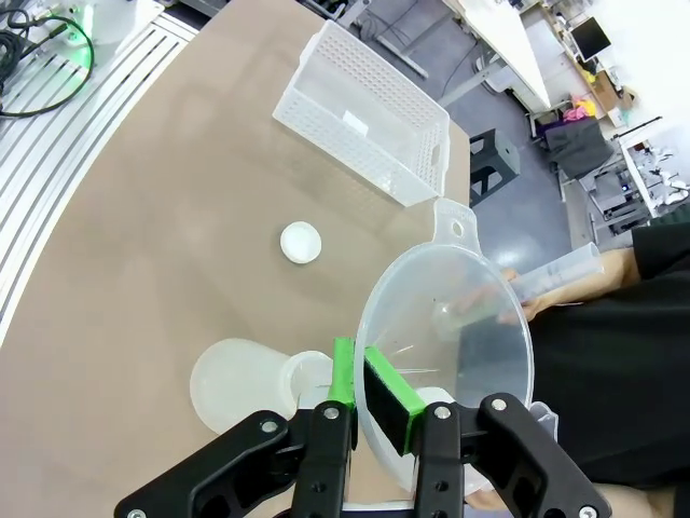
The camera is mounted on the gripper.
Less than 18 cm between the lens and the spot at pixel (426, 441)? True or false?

True.

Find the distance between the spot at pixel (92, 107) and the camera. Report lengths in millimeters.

Approximately 498 mm.

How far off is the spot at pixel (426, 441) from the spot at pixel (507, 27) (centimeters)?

Approximately 207 cm.

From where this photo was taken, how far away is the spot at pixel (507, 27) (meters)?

Approximately 1.58 m.

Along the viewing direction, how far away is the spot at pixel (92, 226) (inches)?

Approximately 14 in.

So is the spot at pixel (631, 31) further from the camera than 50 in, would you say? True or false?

True.

